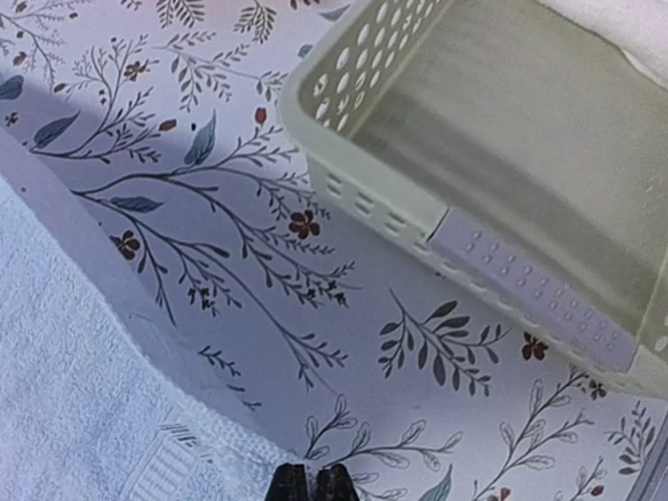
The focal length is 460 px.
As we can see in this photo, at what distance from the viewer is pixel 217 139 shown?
0.733 ft

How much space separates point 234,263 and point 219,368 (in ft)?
0.161

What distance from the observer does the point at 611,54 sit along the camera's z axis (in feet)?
0.809

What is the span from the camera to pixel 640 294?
0.210m

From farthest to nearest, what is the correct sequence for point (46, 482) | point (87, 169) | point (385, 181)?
point (87, 169), point (46, 482), point (385, 181)

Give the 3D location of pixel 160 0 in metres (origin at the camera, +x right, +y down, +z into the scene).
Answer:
(-0.108, -0.160, 0.245)

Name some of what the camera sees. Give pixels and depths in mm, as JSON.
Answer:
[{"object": "basket", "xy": [377, 106], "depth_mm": 228}]

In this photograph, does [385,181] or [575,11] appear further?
[575,11]

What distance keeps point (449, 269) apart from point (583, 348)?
85 millimetres

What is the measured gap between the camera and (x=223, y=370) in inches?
7.80

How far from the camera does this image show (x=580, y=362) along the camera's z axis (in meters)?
0.199

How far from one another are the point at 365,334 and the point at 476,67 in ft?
0.525

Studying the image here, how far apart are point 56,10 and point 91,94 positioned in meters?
0.093

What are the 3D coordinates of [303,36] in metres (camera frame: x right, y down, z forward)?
(-0.016, -0.122, 0.240)

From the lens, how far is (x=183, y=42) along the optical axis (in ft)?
0.780

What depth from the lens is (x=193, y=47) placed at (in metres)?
0.237

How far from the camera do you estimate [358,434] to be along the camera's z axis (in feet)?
0.636
